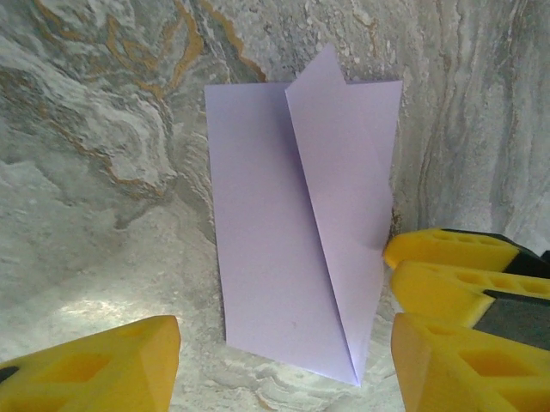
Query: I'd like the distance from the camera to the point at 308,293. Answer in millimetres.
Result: approx. 166 mm
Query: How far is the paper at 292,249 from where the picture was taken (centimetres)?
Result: approx. 14.9 cm
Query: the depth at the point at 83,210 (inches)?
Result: approx. 3.6 in
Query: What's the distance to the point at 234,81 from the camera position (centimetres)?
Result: approx. 10.7 cm
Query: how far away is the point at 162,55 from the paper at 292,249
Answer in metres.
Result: approx. 0.091 m
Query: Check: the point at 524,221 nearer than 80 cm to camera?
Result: yes
